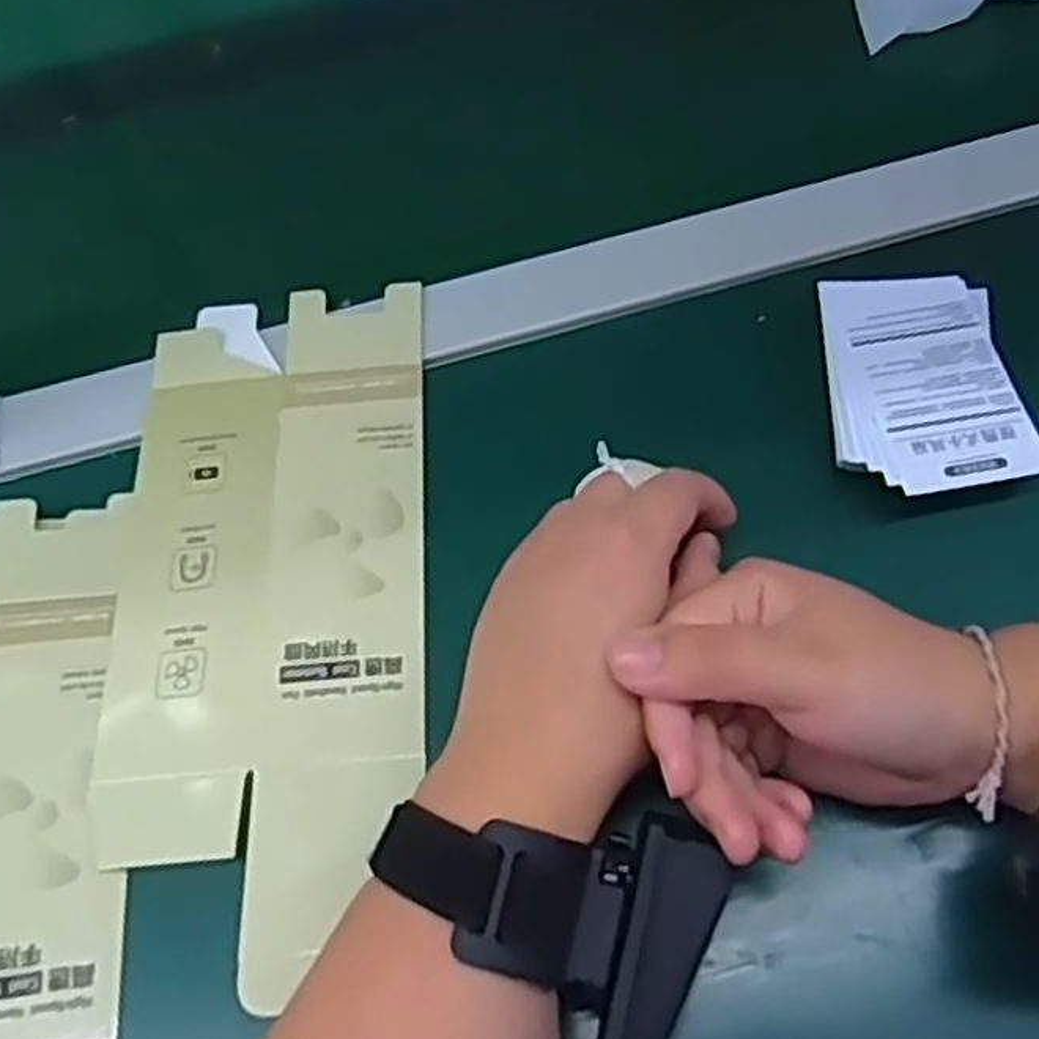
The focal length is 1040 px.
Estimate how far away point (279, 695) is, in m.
0.40
